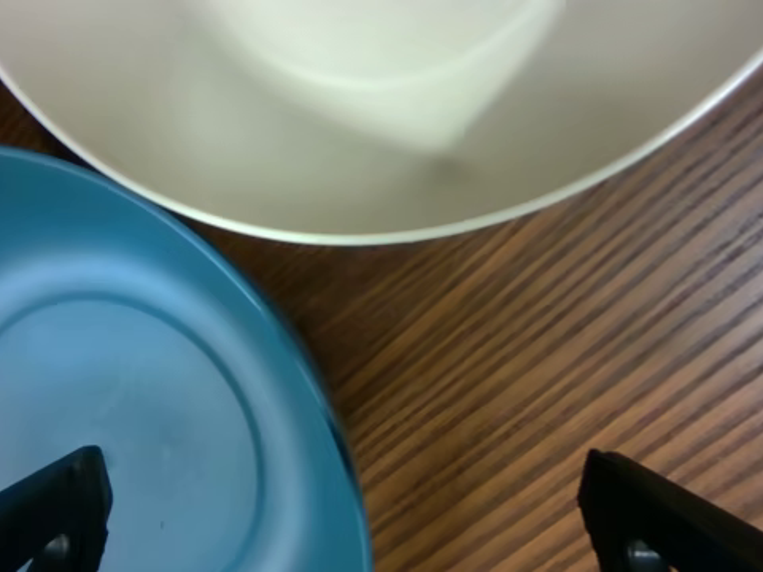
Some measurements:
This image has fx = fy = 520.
**Looking at the wrist camera feed, what's the up/down separation between the cream dish at (379,112) and the gripper's pointing line in cm? No need to be exact. Return JSON. Positive means up.**
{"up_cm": 5}

**Given the gripper's current pointing direction, how far ahead of the fingertips is the cream dish at (379,112) in cm? No need to be exact. Return JSON.**
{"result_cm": 9}

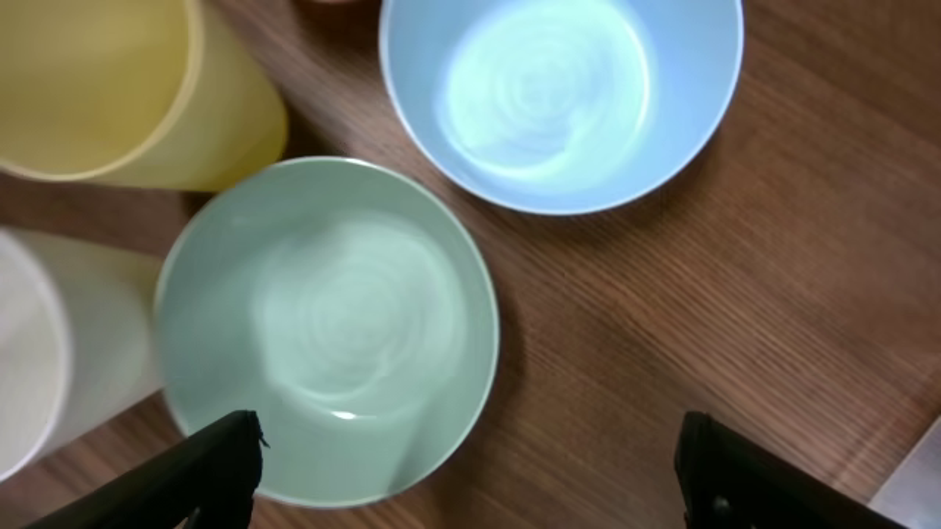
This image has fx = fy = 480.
**Looking at the wrist camera feed, what's the up/down separation between the light blue bowl at (557,96) and the gripper's pointing line in cm? No need to be exact. Return JSON. Count up as positive.**
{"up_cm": 5}

**Given the gripper's current pointing direction, how far ahead of the fingertips is the cream cup at (52,360) in cm? No need to be exact. Return JSON.**
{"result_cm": 3}

